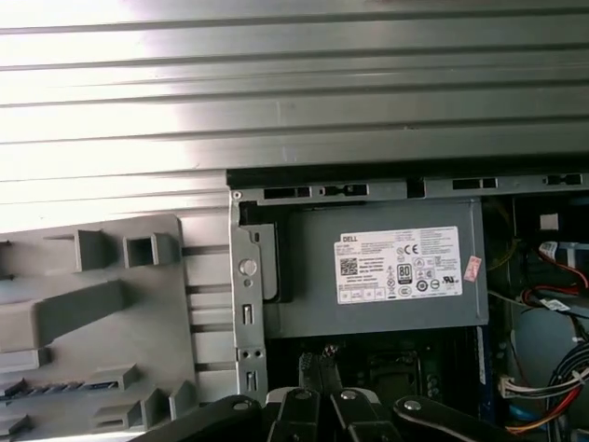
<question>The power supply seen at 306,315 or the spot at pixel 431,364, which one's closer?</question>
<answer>the power supply seen at 306,315</answer>
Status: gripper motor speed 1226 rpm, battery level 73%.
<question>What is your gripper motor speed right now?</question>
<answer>My gripper motor speed is 1226 rpm.</answer>
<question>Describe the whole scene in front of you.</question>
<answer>I'm looking down into an open desktop computer case lying on a ridged metallic surface. A grey metal box with a white label sits inside it, with a bundle of coloured cables to the right. A grey plastic panel lies to the left, and my dark gripper shows at the bottom.</answer>
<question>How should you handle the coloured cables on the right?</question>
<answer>Move them gently without tugging, so the wires and connectors aren't damaged.</answer>
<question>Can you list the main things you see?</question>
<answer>Power supply, computer case, cables, grey plastic panel, ridged metal surface, gripper</answer>
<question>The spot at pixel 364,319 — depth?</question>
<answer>~223 mm</answer>
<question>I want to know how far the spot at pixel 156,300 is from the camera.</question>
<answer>~367 mm</answer>
